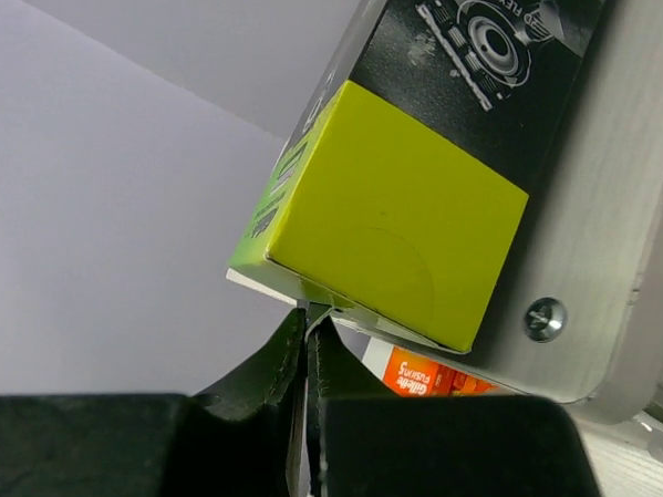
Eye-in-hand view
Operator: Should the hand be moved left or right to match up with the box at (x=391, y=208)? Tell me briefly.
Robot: In this image, the box at (x=391, y=208) sits on the gripper's right.
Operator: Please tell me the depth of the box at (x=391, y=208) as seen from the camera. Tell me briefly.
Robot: From the lens, the box at (x=391, y=208) is about 4.3 inches away.
